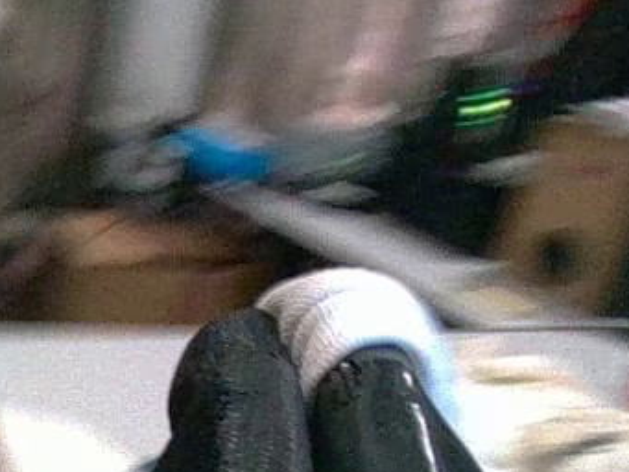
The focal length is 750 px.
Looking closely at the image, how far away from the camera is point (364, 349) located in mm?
82

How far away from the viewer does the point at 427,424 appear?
69 millimetres

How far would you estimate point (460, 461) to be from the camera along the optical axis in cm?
6.7

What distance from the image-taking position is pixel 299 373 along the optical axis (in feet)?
0.262

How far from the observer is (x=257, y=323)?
3.44 inches

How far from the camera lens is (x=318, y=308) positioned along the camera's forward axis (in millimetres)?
90

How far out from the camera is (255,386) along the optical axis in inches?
2.81

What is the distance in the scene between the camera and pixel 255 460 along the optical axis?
0.062 m

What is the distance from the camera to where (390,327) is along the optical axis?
9.0 centimetres
